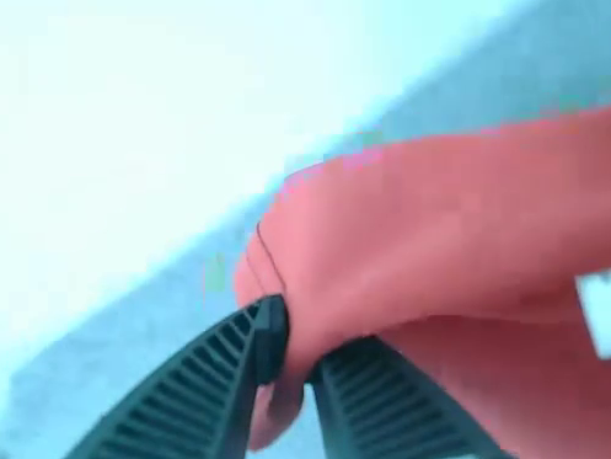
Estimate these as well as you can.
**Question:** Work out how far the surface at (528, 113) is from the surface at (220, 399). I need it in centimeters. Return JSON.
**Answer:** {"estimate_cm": 35.1}

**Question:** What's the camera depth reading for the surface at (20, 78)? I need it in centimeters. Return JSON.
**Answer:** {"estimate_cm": 35.2}

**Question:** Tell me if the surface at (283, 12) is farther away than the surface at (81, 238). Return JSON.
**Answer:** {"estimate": false}

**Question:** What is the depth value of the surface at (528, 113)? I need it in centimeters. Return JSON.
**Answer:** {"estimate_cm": 38.3}

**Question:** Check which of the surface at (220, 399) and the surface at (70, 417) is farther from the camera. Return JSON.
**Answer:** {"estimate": "surface at (70, 417)"}

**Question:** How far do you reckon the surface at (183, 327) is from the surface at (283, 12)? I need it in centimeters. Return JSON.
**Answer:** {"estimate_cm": 27.6}

